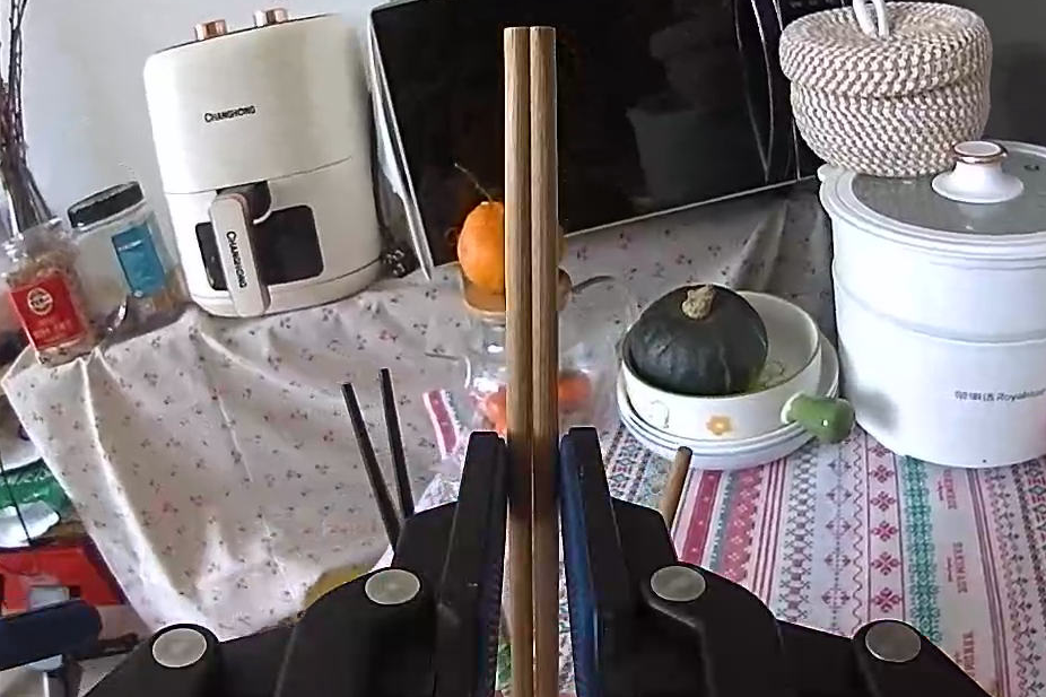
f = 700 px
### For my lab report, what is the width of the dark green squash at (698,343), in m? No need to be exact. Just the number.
0.10

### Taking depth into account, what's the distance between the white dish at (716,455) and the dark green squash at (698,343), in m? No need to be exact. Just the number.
0.08

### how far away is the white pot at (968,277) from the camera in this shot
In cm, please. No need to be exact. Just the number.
35

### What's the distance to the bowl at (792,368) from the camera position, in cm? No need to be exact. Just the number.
48

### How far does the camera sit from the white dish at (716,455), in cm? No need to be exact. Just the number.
46

